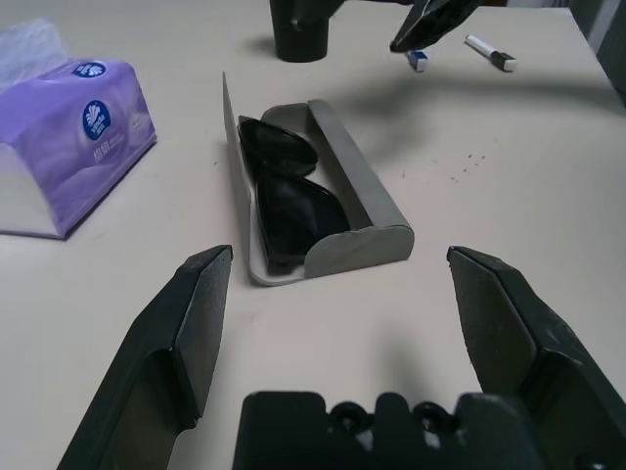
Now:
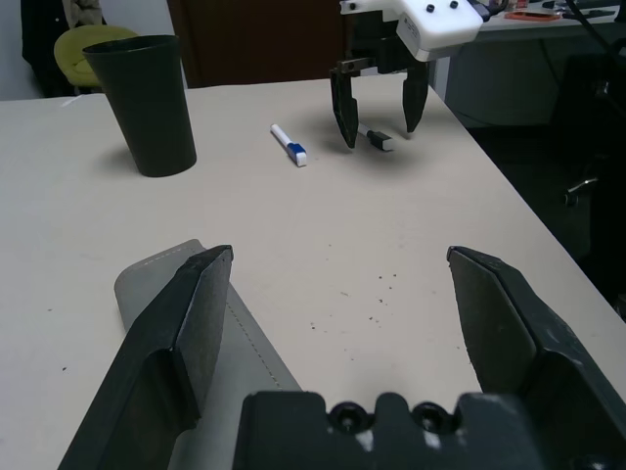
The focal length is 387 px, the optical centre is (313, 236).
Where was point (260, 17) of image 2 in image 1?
out of view
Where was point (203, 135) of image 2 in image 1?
[335, 37]
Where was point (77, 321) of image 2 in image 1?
[224, 140]
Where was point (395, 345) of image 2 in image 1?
[467, 198]
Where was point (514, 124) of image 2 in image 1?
out of view
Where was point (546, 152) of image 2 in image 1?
out of view
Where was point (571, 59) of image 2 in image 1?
out of view
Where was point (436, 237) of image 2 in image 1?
[531, 140]
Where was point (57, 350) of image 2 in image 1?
[209, 153]
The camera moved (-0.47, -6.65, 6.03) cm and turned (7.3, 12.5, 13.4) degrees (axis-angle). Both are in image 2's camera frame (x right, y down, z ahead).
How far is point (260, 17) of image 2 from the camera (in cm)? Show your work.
In image 1: out of view, so can't triangulate
Depth ≈ 149.3 cm
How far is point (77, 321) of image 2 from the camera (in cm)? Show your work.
In image 1: (224, 140)
Lens distortion: small
With the camera's turn undone = (224, 140) rotated by (-7.3, -12.5, -13.4) degrees = (116, 220)
Disparity in y = 220 − 321 = -101 px
Pixels from centre = 220 − 236 = -16 px
Depth = (focal length × move down − pixels from centre × move ahead) / disparity = (387 × (-6.65) − (-16) × 6.03) / (-101) = (-2573.55 − (-96.48)) / (-101) = -2477.07 / (-101) = 24.5 cm
